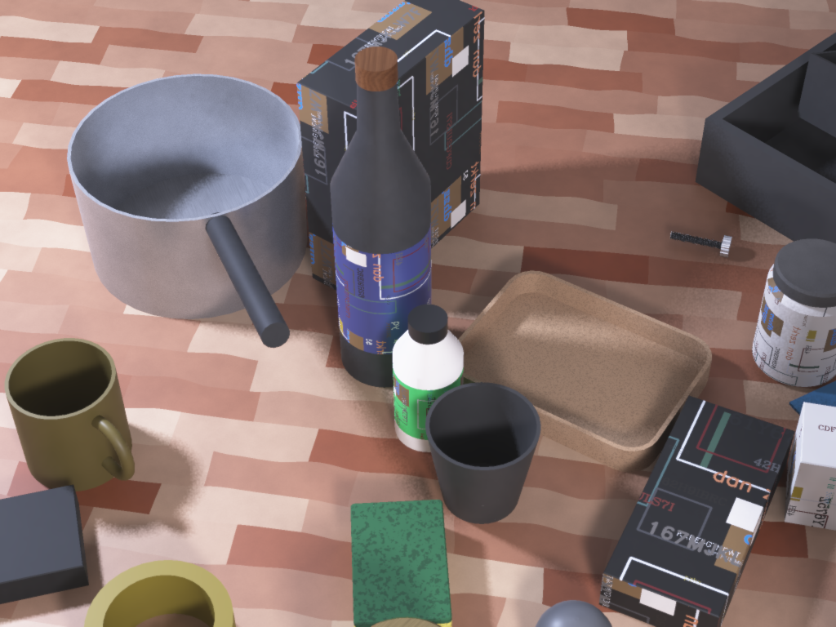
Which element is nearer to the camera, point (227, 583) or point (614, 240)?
point (227, 583)

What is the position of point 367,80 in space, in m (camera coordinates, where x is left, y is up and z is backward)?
(0.035, 0.162, -1.045)

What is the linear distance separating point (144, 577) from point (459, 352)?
0.286 metres

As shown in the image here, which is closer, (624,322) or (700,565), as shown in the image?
(700,565)

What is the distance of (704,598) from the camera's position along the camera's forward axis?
3.411ft

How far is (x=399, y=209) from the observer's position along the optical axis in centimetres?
110.4

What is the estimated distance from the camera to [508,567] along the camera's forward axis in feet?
3.635

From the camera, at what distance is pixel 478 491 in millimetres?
1097

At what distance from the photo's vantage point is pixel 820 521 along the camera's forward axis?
3.691 feet

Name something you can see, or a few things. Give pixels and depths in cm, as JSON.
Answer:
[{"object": "cup", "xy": [482, 441], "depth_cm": 116.0}, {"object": "bolt", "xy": [704, 242], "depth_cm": 133.9}]

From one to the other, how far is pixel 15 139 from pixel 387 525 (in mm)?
621

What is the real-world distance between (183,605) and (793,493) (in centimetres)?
45.3

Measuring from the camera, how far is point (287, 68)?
1.549 meters

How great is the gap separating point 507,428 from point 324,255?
0.829 ft

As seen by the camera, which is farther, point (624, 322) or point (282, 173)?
point (282, 173)

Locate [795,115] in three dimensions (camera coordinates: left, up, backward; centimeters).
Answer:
(-36.9, 19.4, -146.7)

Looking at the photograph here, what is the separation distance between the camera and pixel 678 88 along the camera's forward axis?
4.983 ft

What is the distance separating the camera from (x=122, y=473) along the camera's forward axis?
3.697ft
